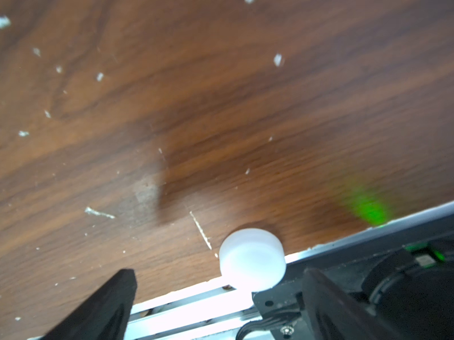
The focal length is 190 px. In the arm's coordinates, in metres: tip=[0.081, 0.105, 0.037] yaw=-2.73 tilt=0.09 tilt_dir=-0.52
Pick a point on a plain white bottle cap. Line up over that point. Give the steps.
Plain white bottle cap: at (251, 254)
Going straight down, the gripper lands at: (214, 238)
Offset right in the image ≈ 0.022 m
Offset up in the image ≈ -0.001 m
Image right, in the arm's axes = (cos(yaw), sin(yaw)) = (cos(-2.73), sin(-2.73)) = (-0.916, -0.400)
Image up, in the arm's axes = (-sin(yaw), cos(yaw)) = (0.400, -0.916)
Move = offset right * image right + offset up * image up = 0.022 * (-0.916, -0.400) + (-0.001) * (0.400, -0.916) = (-0.021, -0.008) m
Target = tip + move = (0.081, 0.105) + (-0.021, -0.008) = (0.060, 0.097) m
Distance to move = sqrt((-0.021)^2 + (-0.008)^2) = 0.022 m
Lined up before the move (within 0.02 m)? 0.022 >= 0.02, so no
